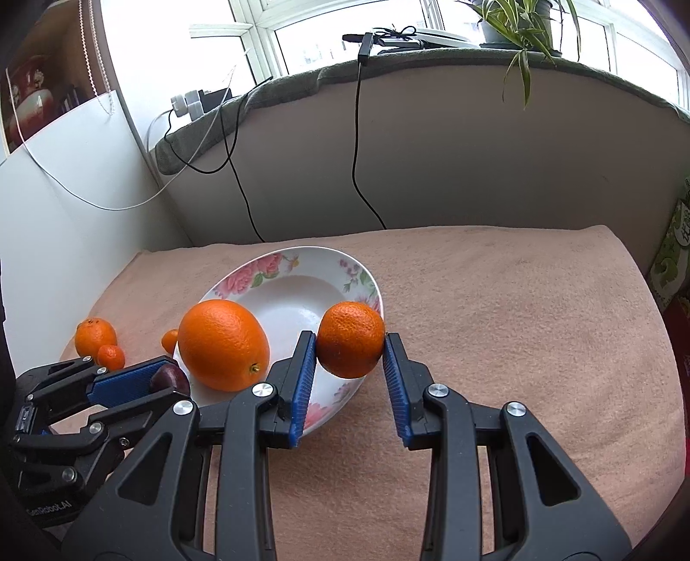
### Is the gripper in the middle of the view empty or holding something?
Holding an orange fruit

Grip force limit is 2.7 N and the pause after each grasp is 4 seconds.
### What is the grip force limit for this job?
The grip force limit is 2.7 N.

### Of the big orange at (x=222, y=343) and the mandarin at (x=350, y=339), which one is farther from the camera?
the big orange

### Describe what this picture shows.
A black and blue gripper holds an orange fruit in front of a floral-rimmed white plate on a cloth-covered surface, with more fruit to the left and windows behind.

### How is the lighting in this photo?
Daylight comes in through the windows at the back, which look very bright.

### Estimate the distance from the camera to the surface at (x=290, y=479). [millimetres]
approx. 126 millimeters

